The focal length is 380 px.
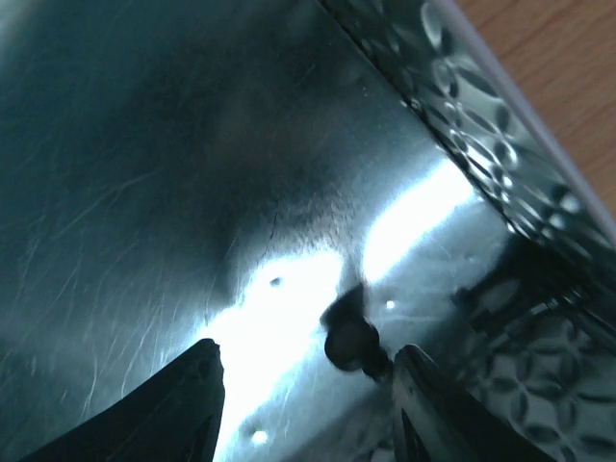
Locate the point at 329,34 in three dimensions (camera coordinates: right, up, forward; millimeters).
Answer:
(5, 45, 87)

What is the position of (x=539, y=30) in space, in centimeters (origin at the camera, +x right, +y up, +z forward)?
(5.7, 4.8, 9.1)

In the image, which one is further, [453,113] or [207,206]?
[207,206]

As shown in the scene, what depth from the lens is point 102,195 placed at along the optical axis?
3.70 inches

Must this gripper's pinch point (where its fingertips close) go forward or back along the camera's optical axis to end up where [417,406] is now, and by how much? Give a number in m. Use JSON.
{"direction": "back", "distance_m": 0.021}

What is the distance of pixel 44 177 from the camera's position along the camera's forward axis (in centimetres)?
9.1

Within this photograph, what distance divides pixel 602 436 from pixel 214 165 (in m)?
0.114

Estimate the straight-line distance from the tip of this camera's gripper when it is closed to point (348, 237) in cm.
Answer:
3.3

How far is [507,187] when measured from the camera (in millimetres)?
84

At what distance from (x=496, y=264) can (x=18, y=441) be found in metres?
0.159

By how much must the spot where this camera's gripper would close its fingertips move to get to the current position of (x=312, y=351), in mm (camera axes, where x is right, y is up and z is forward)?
(0, -4, 17)

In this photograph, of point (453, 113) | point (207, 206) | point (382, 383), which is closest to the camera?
point (453, 113)

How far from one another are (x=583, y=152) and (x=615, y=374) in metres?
0.058

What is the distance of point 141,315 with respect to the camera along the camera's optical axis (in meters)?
0.107

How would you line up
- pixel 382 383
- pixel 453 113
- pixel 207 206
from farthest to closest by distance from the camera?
pixel 382 383 → pixel 207 206 → pixel 453 113

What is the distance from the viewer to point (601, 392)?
3.64 inches

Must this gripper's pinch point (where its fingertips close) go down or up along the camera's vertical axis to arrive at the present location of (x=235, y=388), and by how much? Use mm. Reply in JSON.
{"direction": "down", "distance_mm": 18}

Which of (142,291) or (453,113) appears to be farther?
(142,291)

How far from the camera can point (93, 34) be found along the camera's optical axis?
0.081 metres

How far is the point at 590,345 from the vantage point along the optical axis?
3.85 inches

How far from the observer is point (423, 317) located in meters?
0.113

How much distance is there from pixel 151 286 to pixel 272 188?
1.72 inches

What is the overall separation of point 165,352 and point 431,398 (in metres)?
0.080

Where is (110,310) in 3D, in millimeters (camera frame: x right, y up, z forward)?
(-56, -23, 106)

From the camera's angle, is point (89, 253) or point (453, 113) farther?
point (89, 253)

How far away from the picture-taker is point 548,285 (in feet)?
0.353

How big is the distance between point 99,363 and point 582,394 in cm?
13.3
